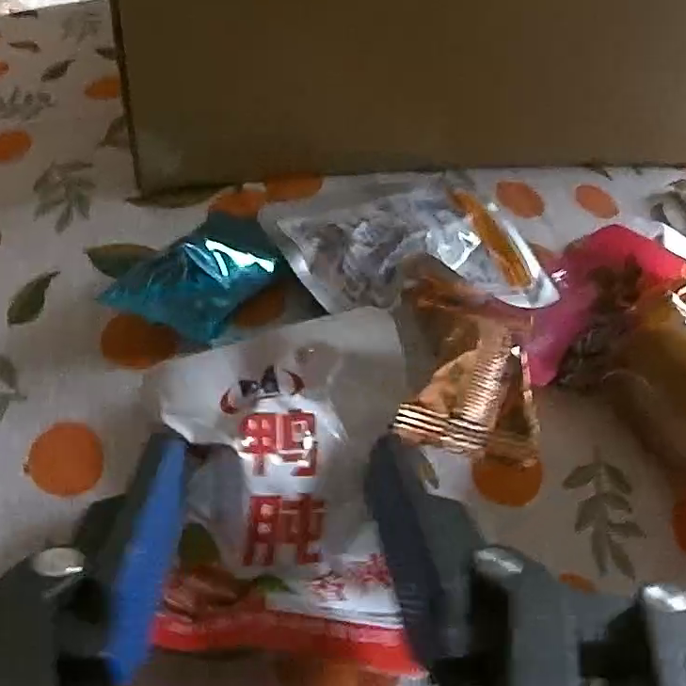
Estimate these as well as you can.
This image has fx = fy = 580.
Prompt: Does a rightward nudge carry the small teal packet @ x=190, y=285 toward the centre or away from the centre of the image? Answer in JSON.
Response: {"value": "toward the centre"}

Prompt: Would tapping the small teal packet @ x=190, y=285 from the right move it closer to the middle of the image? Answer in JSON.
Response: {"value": "no"}

